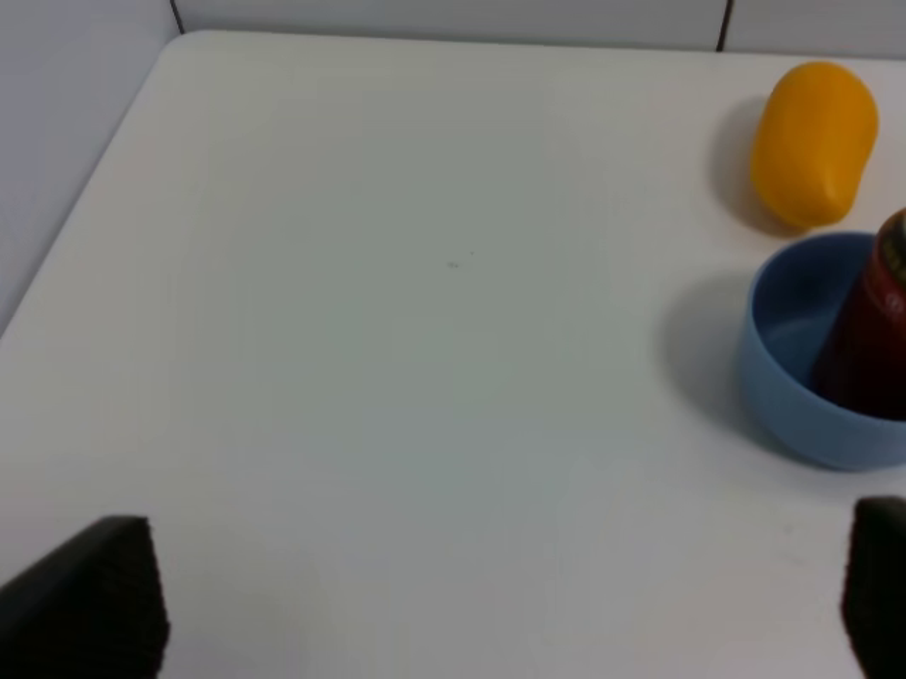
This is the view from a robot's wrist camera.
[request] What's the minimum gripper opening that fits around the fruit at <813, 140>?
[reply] It measures about 0.062 m.
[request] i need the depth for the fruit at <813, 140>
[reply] 0.475 m.
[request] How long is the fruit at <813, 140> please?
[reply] Roughly 0.101 m at its longest.
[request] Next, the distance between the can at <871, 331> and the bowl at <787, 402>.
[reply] Roughly 0.046 m.
